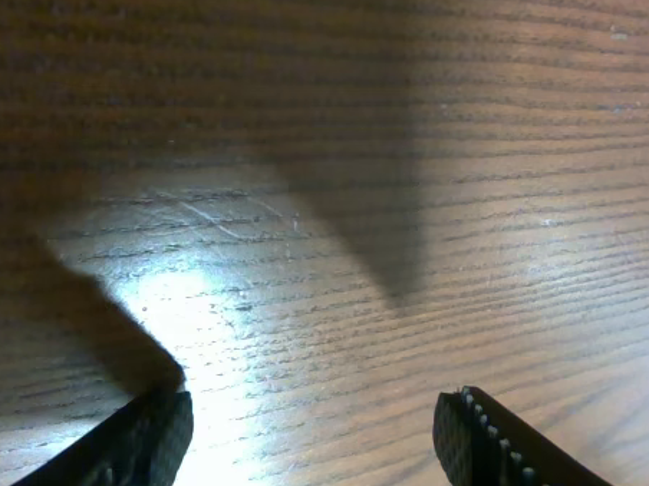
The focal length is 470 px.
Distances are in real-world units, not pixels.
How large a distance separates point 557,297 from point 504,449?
0.082 meters

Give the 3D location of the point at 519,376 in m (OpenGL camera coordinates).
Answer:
(0.064, -0.044, -0.153)

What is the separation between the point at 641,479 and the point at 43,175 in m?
0.351

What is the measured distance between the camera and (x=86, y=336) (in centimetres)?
8.0

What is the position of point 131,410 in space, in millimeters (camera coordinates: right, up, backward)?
(-33, -29, -78)

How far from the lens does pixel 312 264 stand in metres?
0.094

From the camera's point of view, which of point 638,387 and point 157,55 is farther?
point 638,387

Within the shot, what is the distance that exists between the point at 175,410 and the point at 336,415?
1.78 inches

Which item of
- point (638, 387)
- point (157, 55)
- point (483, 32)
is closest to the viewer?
point (157, 55)

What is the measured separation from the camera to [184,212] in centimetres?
7.7

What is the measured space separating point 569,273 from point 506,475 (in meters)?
0.082

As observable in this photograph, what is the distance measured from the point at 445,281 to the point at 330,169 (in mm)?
46

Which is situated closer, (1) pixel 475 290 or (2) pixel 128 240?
(2) pixel 128 240

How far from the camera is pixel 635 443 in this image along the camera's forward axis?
24.1 cm

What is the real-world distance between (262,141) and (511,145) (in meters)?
0.056

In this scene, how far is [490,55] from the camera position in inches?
3.45

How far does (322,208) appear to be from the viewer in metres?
0.088

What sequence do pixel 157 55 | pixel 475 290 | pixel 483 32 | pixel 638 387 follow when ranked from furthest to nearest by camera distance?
1. pixel 638 387
2. pixel 475 290
3. pixel 483 32
4. pixel 157 55

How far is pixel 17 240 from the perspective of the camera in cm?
6.8

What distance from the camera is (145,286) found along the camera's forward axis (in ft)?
0.263

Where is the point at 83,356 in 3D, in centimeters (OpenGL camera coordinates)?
(-4.3, -2.0, -8.2)

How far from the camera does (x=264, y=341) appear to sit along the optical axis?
9.8cm

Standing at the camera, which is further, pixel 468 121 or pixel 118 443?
pixel 468 121
